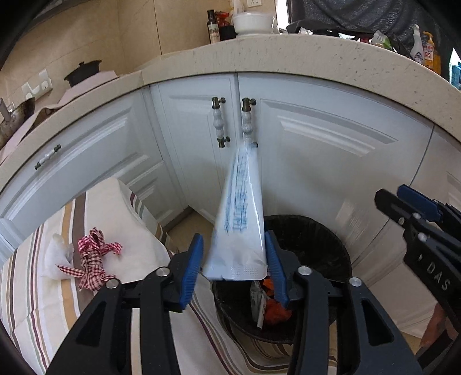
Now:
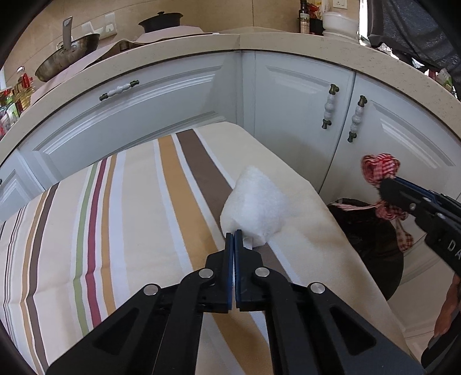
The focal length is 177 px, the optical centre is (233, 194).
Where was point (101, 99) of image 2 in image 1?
[36, 167]
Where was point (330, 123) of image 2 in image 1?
[228, 139]
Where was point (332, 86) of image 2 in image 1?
[213, 100]
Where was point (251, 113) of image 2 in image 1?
[172, 144]
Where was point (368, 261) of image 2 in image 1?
hidden
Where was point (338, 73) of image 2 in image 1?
[221, 81]
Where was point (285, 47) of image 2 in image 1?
[172, 73]
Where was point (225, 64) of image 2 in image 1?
[135, 104]
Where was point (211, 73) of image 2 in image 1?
[124, 117]
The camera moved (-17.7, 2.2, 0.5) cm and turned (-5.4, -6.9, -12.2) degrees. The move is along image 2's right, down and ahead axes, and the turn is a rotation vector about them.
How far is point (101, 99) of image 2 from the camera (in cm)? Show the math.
Match in image 1: (36, 167)
Lens distortion: too large to triangulate
Estimated depth: about 32.0 cm
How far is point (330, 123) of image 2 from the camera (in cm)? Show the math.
Match in image 1: (228, 139)
Lens distortion: too large to triangulate
Estimated depth: about 37.0 cm
